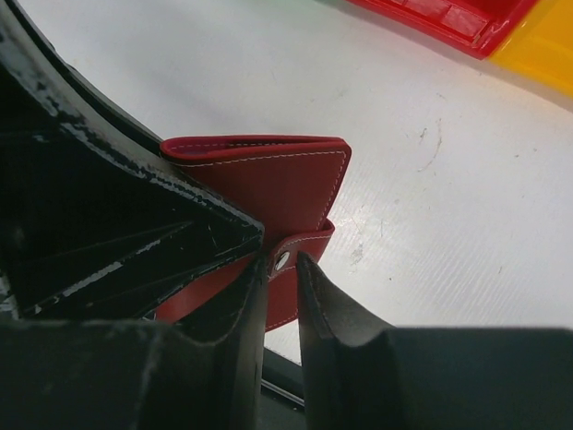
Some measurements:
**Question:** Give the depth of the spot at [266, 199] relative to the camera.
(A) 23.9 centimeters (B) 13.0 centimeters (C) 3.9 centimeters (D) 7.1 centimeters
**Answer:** (B)

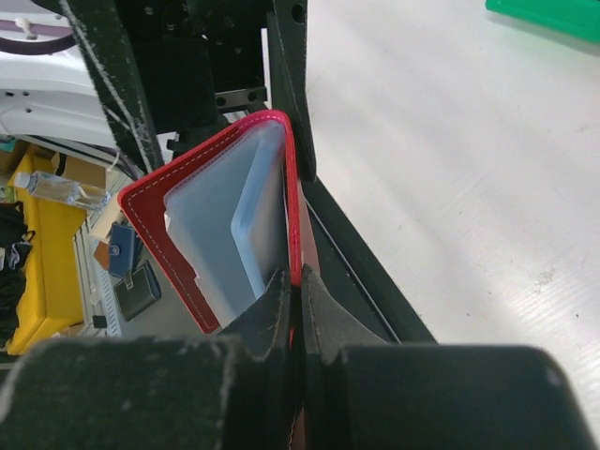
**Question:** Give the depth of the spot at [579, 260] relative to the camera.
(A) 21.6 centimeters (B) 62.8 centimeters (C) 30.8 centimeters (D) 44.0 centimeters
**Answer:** (C)

